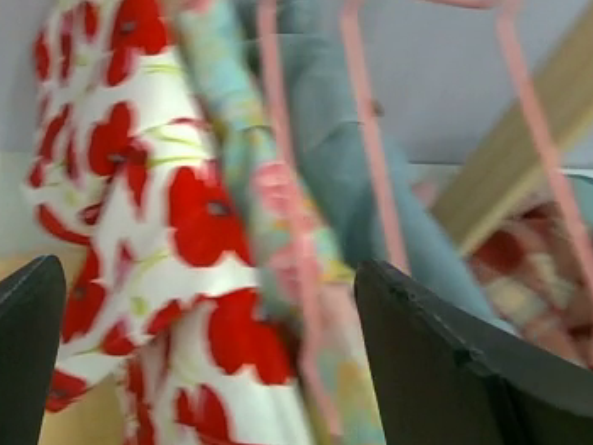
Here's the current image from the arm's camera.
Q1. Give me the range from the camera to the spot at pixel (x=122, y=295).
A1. approx. 33.2 cm

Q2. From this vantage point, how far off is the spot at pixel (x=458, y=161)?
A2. approx. 89.0 cm

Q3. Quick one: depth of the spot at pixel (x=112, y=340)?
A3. approx. 34.0 cm

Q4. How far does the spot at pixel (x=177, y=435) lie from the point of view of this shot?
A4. approx. 33.6 cm

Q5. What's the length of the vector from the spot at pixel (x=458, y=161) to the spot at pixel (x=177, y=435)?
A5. approx. 64.5 cm

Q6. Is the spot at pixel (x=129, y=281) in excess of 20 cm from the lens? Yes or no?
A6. yes

